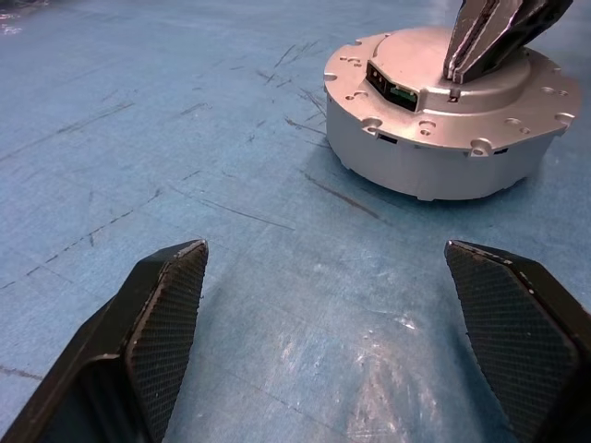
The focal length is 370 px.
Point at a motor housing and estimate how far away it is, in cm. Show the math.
Position in the image: (416, 161)
Edges: (327, 113), (576, 113)
Apparent span = 576 - 327 = 249 px
Actual span: about 8.6 cm
Depth = focal length * actual span / apparent span = 370 * 8.6 / 249 = 12.8 cm
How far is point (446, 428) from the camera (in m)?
0.089
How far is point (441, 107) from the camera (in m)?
0.122
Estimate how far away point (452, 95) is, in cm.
11.8
